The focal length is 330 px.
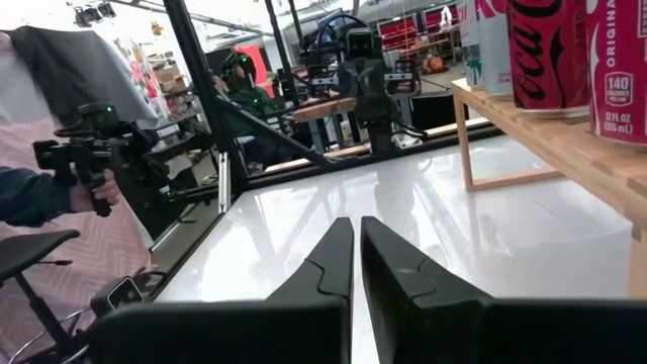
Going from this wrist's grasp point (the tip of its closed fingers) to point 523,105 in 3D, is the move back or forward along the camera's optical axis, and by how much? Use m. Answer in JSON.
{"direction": "forward", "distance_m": 0.109}

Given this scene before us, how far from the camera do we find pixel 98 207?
0.579 metres

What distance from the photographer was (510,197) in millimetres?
466

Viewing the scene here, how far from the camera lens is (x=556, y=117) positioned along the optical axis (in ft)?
0.679

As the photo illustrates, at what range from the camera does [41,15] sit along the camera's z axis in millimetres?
2456

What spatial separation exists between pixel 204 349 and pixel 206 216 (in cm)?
76.1

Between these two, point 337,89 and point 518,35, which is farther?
point 337,89

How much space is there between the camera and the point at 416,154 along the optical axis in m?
0.744

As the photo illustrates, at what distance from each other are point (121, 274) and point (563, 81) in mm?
2698

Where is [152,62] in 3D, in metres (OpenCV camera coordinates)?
(-1.840, -1.297, 3.546)

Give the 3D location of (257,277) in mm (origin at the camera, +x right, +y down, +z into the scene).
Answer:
(-89, 130, 453)

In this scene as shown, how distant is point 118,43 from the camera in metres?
3.108

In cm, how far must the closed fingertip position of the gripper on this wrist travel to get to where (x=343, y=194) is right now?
53.5

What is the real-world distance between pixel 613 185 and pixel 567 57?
0.293 ft

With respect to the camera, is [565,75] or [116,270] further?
[116,270]

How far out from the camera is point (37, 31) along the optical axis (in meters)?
2.024

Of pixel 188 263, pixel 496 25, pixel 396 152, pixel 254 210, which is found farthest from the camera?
pixel 396 152

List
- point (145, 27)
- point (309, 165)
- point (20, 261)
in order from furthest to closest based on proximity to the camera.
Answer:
point (145, 27)
point (20, 261)
point (309, 165)

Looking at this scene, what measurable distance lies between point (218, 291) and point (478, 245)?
33.6cm

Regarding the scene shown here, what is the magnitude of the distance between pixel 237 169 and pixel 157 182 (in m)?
0.225

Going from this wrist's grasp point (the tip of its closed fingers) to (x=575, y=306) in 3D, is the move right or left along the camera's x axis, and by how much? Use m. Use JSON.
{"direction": "right", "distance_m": 0.017}

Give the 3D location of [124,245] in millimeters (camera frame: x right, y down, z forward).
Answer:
(-1424, 452, 2366)

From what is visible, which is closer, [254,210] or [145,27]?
[254,210]

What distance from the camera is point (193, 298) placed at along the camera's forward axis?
443 millimetres

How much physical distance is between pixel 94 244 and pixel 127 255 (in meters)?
0.285

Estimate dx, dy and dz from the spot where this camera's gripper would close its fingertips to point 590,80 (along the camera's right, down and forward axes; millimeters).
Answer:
(114, -66, 43)

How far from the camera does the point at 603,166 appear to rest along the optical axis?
0.473ft
